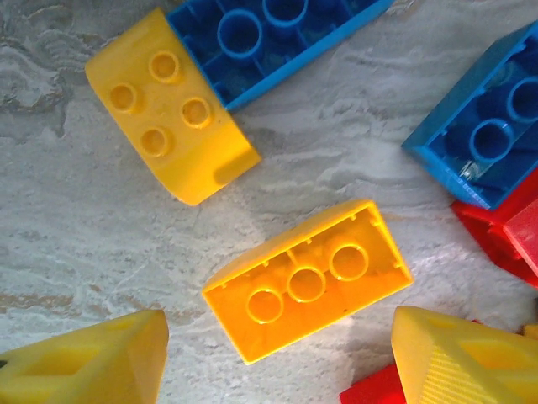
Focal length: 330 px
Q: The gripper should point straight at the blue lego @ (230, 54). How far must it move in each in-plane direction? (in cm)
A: Left: 1.4cm / up: 6.9cm.
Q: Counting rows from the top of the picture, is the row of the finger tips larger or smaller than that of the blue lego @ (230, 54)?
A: Larger.
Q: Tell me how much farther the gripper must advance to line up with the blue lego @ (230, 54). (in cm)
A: 3.8cm.
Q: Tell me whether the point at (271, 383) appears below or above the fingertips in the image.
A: Below.
